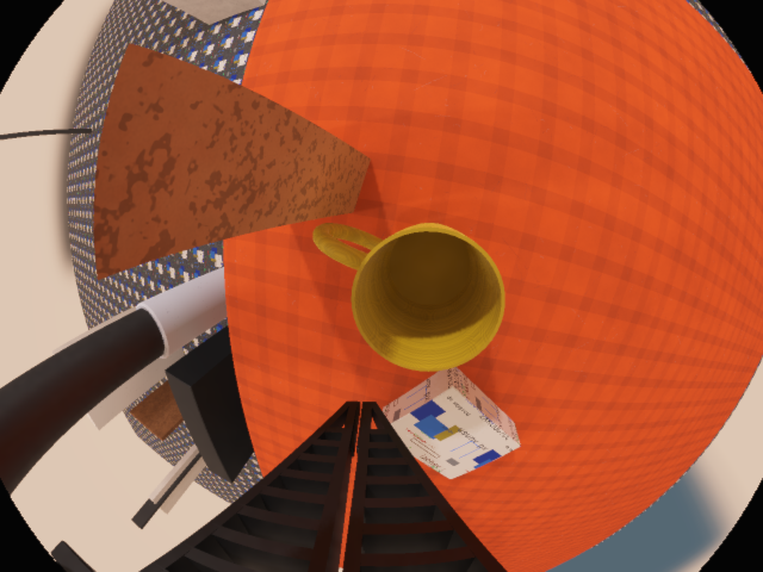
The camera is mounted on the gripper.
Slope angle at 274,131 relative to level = 90 degrees
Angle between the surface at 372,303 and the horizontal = 87 degrees
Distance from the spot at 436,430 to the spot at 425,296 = 12.0 centimeters
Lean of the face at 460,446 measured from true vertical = 90 degrees
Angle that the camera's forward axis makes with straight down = 21 degrees
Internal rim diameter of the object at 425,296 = 6.9 centimeters
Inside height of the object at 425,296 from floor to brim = 7.9 centimeters
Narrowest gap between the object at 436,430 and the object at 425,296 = 5.4 centimeters
